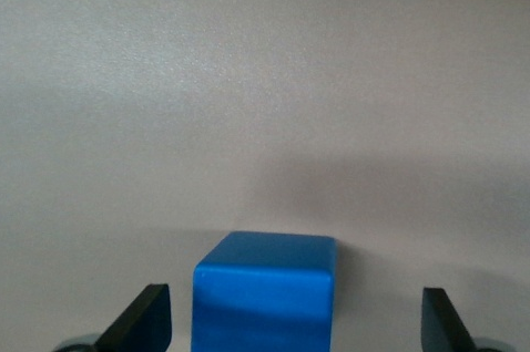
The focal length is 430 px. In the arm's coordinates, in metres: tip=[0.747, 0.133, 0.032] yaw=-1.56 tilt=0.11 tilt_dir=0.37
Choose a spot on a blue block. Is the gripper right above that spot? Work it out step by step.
Blue block: at (263, 329)
Where the gripper would land: (300, 298)
Offset right in the picture ~ -0.011 m
Offset up in the picture ~ -0.004 m
Picture right, in the arm's axes = (cos(yaw), sin(yaw)) = (cos(-1.56), sin(-1.56)) = (0.011, -1.000)
Picture up, in the arm's axes = (-sin(yaw), cos(yaw)) = (1.000, 0.011)
Move = offset right * picture right + offset up * picture up = -0.011 * (0.011, -1.000) + (-0.004) * (1.000, 0.011) = (-0.004, 0.011) m
Goal = tip + move = (0.747, 0.133) + (-0.004, 0.011) = (0.743, 0.144) m
Distance to move = sqrt((-0.004)**2 + 0.011**2) = 0.012 m
Lined up (within 0.02 m)? 0.012 < 0.02, so yes
